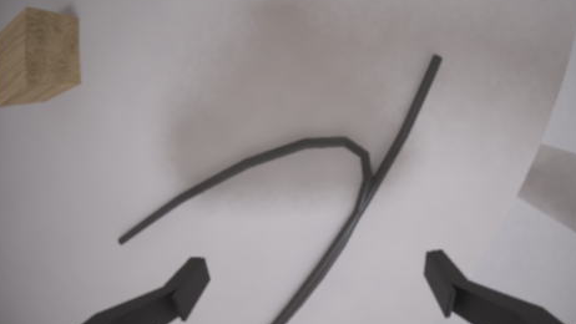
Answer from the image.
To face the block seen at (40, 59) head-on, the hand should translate 0.197 meters left and 0.119 meters up.
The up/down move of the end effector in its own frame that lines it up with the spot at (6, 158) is 0.043 meters up.
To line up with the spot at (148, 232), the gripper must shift left.
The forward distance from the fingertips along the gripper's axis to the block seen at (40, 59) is 0.030 meters.
